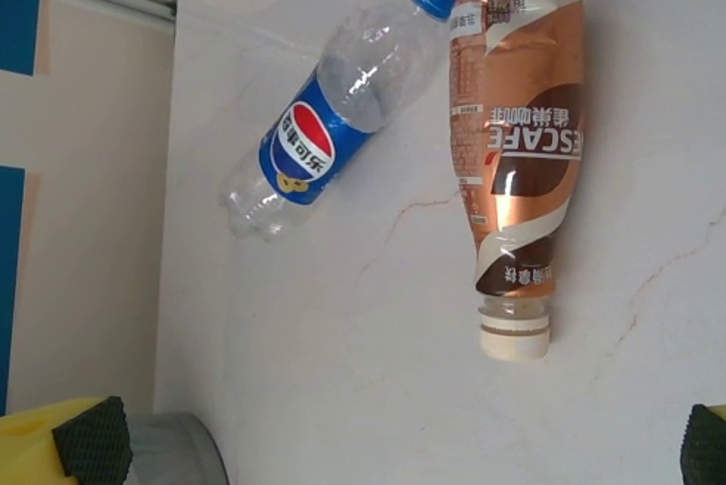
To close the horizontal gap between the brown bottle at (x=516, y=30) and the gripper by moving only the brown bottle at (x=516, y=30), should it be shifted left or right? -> Left.
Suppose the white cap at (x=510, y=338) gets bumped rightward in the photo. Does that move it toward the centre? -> No.
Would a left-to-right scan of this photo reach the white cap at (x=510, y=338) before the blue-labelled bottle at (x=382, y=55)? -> No.
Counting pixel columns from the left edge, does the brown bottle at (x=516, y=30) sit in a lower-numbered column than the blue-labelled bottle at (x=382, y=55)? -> No.
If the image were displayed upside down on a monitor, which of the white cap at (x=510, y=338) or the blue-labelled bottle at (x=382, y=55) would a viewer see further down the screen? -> The blue-labelled bottle.
